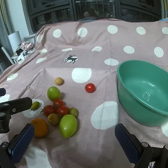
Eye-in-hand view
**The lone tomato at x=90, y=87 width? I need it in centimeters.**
roughly 3.0 cm

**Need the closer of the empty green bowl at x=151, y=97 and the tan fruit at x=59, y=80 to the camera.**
the empty green bowl

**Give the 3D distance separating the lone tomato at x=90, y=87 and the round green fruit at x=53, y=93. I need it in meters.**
roughly 0.100 m

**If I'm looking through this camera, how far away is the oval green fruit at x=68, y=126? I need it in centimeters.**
roughly 17.3 cm

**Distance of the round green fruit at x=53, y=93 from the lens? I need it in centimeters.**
roughly 24.0 cm

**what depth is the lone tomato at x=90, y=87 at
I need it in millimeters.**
roughly 262 mm

